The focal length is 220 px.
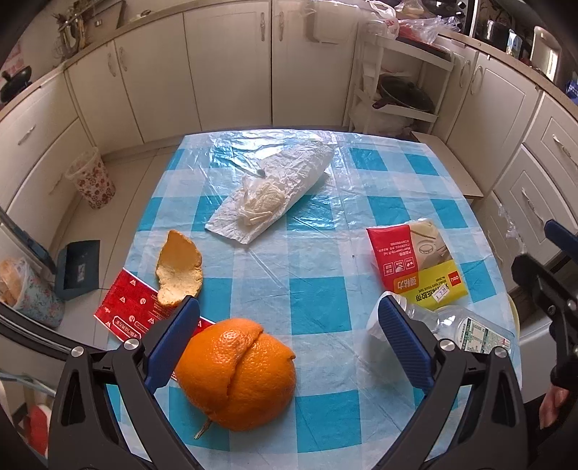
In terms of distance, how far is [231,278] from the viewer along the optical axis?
21.2 cm

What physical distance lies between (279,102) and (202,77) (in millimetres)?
391

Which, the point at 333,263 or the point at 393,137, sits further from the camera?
the point at 393,137

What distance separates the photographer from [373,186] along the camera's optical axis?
0.968 feet

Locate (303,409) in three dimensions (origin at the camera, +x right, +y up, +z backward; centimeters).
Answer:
(1.3, -14.5, -14.3)

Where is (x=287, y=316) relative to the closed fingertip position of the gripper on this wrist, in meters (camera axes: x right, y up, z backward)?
(0.000, -0.039, -0.062)

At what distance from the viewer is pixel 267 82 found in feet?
2.738

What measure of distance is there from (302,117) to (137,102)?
873mm

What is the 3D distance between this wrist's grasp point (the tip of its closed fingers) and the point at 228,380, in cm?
7.2

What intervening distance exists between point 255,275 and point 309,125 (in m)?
1.040

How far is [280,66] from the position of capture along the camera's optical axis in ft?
2.538

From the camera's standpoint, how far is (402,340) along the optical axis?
0.259ft

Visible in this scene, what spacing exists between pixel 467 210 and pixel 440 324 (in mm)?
247

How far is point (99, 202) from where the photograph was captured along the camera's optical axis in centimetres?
80.3

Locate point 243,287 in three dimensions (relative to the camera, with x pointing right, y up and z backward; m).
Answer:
(-0.043, -0.051, -0.207)

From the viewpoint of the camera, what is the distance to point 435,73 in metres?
0.641

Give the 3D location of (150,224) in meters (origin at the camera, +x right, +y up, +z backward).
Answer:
(-0.174, 0.013, -0.243)

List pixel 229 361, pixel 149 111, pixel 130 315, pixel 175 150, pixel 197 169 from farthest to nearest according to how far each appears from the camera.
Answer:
pixel 175 150 → pixel 149 111 → pixel 197 169 → pixel 130 315 → pixel 229 361

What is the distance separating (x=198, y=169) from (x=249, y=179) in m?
0.092

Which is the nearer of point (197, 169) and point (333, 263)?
point (333, 263)

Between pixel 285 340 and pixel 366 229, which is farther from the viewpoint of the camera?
pixel 366 229

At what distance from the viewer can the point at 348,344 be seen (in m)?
0.177

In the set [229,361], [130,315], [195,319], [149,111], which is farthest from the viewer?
[149,111]

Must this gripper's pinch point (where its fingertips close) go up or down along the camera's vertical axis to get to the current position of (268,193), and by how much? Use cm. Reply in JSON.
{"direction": "up", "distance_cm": 8.2}

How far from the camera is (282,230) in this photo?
248 mm

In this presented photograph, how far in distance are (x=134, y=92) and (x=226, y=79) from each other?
0.489 m

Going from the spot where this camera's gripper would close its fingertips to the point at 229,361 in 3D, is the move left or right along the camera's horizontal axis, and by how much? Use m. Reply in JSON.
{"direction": "left", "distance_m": 0.038}
